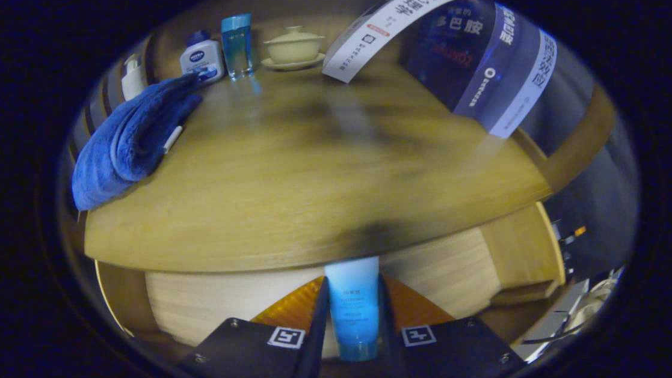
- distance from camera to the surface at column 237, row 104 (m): 0.16
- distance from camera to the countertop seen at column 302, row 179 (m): 0.11
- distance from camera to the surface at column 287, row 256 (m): 0.08
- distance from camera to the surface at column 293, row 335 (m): 0.06
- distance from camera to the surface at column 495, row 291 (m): 0.16
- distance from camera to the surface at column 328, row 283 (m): 0.13
